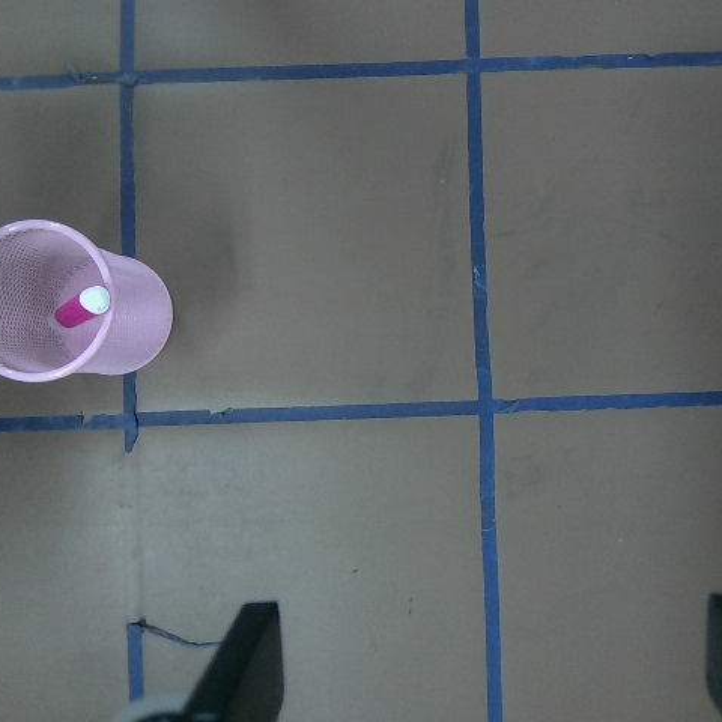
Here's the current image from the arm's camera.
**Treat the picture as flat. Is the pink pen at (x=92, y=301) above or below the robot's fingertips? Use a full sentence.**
The pink pen at (x=92, y=301) appears above the robot's fingertips in the picture.

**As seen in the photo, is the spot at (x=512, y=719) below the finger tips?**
Yes.

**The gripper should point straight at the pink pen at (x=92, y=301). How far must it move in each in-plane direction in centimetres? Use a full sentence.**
Centering the claw on the pink pen at (x=92, y=301) means moving it 19.7 cm left and 6.5 cm up.

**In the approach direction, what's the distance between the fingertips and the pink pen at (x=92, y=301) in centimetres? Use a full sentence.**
Measured along the approach axis, the fingertips are short of the pink pen at (x=92, y=301) by 22.0 cm.

